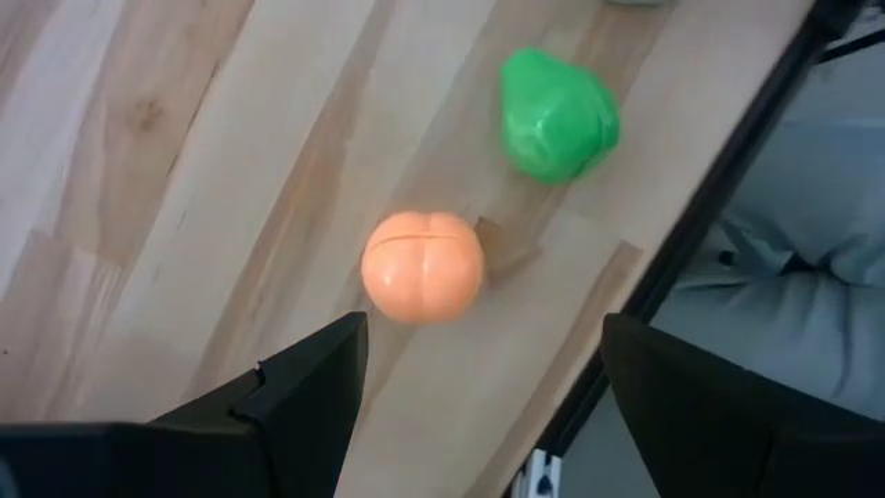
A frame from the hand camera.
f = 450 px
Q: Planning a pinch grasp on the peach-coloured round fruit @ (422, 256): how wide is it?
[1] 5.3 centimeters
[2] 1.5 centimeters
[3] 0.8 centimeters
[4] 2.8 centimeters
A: [1]
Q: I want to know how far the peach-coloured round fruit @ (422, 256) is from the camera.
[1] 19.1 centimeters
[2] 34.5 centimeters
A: [1]
